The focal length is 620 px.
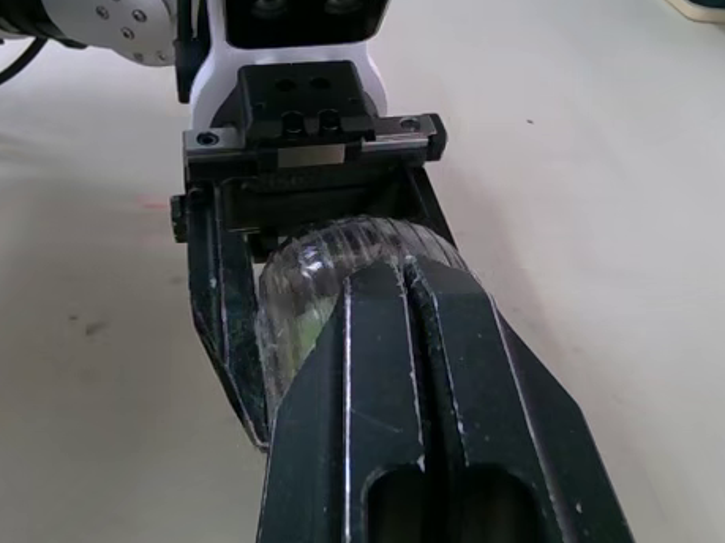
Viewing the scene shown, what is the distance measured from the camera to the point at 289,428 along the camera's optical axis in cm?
6.4

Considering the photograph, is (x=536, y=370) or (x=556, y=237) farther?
(x=556, y=237)

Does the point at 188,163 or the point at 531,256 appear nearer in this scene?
the point at 188,163

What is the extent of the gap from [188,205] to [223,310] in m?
0.042

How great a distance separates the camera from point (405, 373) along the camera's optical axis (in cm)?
6.6

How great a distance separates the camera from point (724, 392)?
238 mm

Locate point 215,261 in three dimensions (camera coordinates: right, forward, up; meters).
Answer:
(-0.036, 0.150, 0.003)

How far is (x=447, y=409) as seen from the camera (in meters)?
0.064

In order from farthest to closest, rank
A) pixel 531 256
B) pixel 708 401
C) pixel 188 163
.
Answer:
pixel 531 256 → pixel 708 401 → pixel 188 163

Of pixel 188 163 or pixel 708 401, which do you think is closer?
pixel 188 163

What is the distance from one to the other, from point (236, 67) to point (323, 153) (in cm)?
3.8

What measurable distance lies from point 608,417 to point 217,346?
0.154 metres

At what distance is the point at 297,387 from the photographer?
0.067 meters

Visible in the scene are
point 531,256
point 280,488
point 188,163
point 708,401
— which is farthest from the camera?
point 531,256

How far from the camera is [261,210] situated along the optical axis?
176mm

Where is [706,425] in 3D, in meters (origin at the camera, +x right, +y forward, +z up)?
(0.123, 0.226, -0.055)

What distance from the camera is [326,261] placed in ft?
0.398

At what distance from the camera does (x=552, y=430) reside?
0.207ft

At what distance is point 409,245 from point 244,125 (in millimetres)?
66

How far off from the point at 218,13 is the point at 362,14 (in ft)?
0.120

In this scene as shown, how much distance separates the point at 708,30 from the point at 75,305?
55.1 cm

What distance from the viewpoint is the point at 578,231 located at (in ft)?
0.988

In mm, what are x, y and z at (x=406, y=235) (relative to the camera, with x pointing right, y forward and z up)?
(9, 127, 7)
